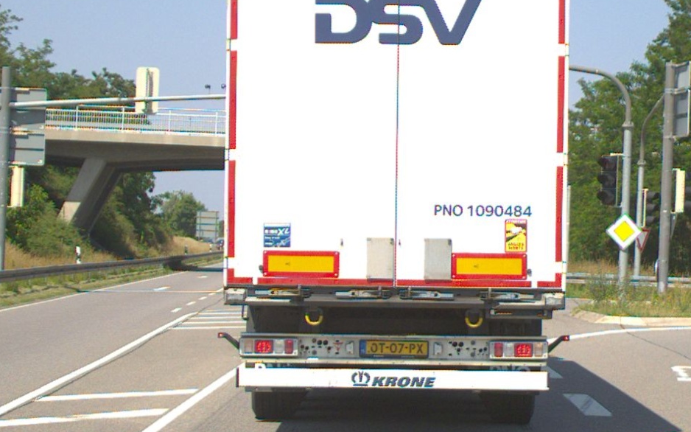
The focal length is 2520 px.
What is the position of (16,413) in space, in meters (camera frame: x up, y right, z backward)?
(-1.68, -2.81, -21.67)

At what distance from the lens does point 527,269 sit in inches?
731

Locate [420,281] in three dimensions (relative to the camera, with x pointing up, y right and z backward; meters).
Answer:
(-0.48, 0.55, -18.63)

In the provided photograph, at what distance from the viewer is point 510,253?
18.9 meters

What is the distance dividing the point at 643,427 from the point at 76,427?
15.9 ft

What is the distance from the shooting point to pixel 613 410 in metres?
23.4

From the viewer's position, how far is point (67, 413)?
21.8 meters

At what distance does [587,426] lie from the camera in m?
21.1

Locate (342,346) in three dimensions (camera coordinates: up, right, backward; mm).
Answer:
(-1081, -26, -21030)

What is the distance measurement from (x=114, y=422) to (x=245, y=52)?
404cm

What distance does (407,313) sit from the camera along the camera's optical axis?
72.4 ft

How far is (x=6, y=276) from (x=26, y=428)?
39.4m

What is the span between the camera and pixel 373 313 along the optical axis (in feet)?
72.6

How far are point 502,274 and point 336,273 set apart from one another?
1221 millimetres

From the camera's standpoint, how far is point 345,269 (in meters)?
18.6

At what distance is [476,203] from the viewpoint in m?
18.9
